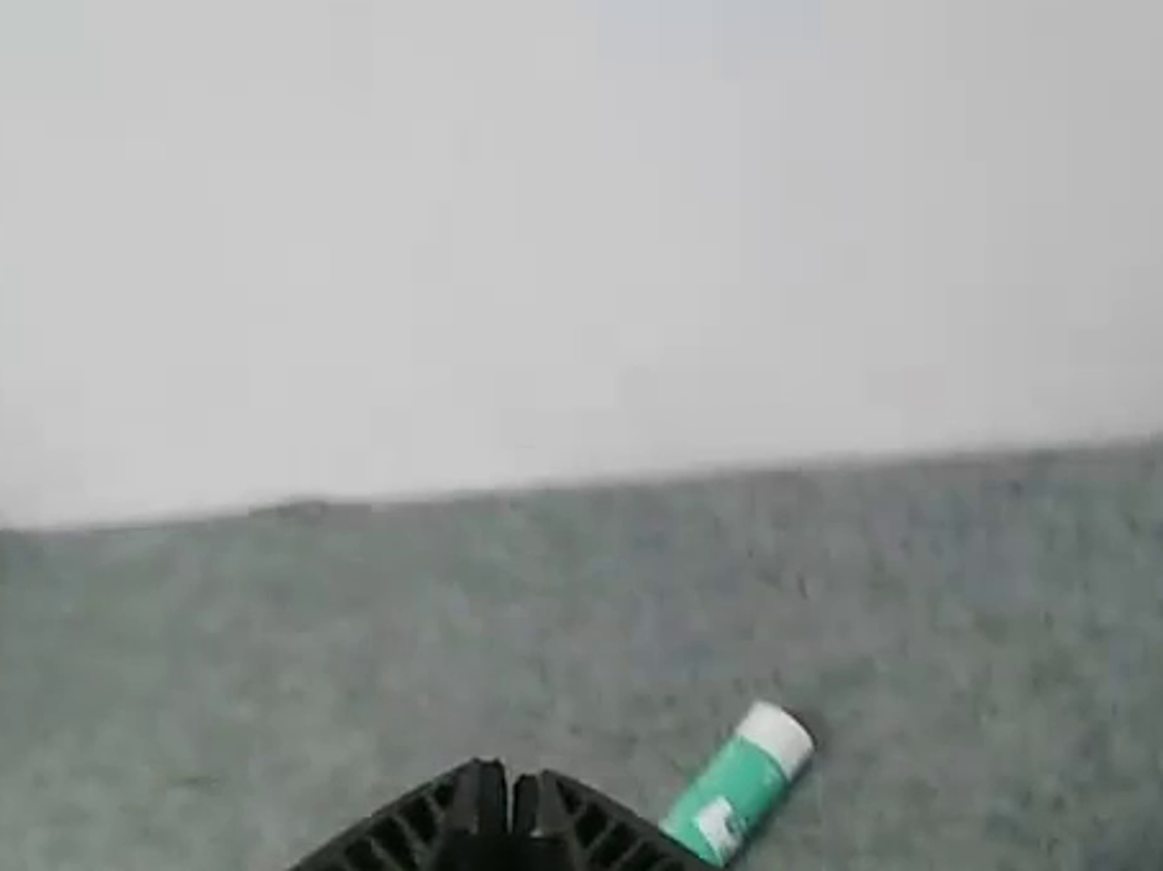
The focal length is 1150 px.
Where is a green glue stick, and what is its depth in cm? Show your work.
Pixel: (736, 782)
Opposite edges: (711, 759), (773, 809)
Size in the image = √((773 − 711)² + (809 − 759)²) = 80 px
Physical size ≈ 2.1 cm
Distance = focal length × physical size ÷ size in the image = 1150 × 2.1 ÷ 80 = 30.2 cm
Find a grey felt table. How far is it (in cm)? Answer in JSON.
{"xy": [1089, 700], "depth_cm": 30.8}
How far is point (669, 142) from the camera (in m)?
0.346
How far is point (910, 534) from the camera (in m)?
0.362
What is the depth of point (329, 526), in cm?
45.9
